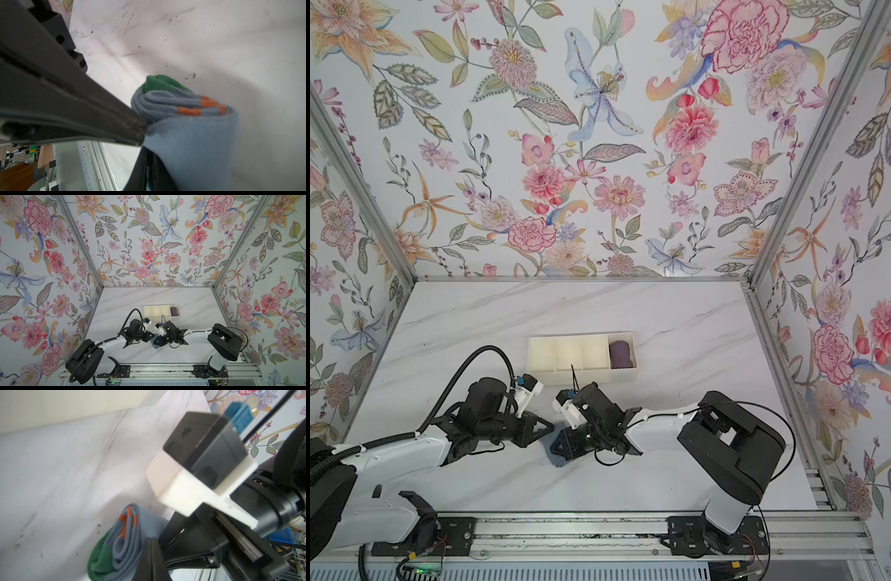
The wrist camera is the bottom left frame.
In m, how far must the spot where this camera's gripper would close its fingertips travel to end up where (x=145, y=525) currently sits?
0.02

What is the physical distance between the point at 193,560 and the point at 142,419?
0.22 metres

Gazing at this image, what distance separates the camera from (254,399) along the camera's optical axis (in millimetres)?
449

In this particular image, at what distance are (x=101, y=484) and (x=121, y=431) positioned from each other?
84 mm

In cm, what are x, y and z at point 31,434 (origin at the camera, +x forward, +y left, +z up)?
(10.2, 11.4, 4.4)

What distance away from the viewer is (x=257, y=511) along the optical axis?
98mm

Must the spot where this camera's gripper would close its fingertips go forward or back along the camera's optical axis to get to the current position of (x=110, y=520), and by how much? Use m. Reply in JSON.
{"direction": "forward", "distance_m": 0.036}

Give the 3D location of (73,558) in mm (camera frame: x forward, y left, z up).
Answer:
(103, 75, -68)

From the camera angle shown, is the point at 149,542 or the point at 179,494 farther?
the point at 149,542

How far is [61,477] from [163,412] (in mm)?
236

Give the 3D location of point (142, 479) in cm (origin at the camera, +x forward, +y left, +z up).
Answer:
(17.3, 1.4, 0.4)

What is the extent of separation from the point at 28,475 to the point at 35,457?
0.02 m

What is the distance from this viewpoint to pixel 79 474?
0.12m

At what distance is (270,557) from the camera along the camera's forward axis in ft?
0.23

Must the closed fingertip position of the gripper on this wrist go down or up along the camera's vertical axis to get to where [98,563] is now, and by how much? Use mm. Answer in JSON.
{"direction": "down", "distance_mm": 18}

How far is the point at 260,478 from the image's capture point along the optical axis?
112mm

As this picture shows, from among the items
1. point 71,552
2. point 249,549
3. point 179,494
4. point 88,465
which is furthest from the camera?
point 88,465

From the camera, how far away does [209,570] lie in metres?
0.24

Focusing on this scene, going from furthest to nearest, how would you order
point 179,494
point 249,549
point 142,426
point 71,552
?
point 142,426 → point 71,552 → point 249,549 → point 179,494

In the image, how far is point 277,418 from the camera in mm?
439

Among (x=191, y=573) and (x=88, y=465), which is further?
(x=191, y=573)

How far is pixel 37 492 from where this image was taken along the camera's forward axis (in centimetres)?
9.7

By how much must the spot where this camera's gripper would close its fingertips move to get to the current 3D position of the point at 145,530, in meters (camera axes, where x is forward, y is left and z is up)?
(0.015, 0.006, 0.006)

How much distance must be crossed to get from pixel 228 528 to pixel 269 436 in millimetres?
638

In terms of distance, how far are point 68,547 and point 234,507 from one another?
144mm

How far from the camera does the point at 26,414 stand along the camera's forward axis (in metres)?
0.09

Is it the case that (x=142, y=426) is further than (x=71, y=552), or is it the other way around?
(x=142, y=426)
